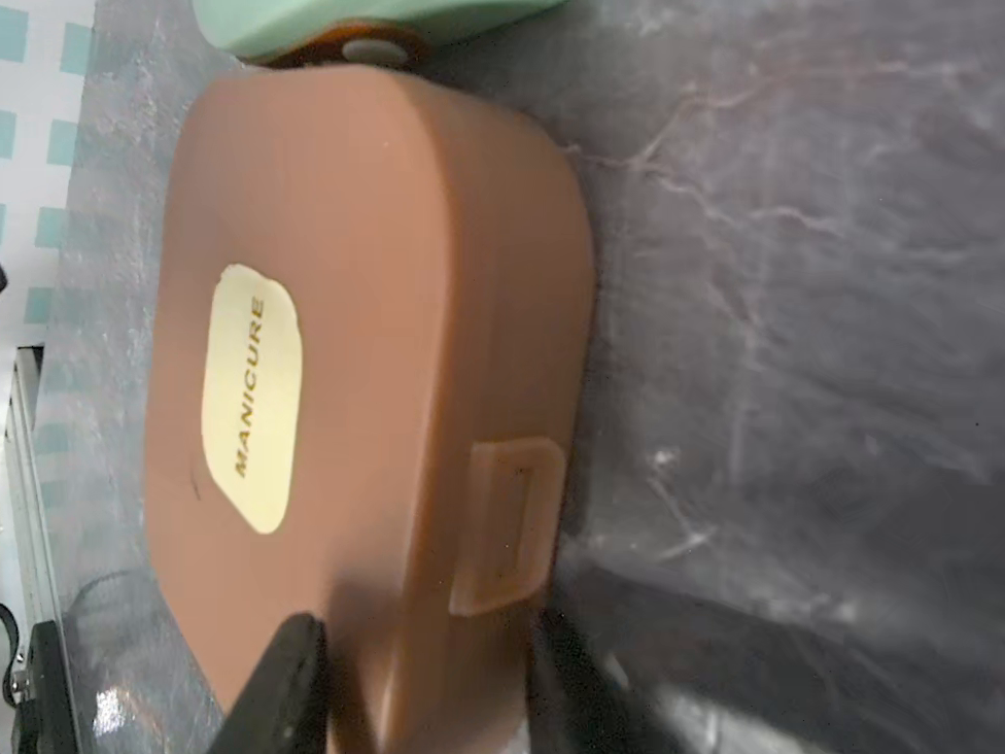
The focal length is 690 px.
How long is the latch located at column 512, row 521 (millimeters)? It measures roughly 22 mm.
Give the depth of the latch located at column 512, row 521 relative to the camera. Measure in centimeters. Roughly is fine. Roughly 9 cm from the viewpoint.
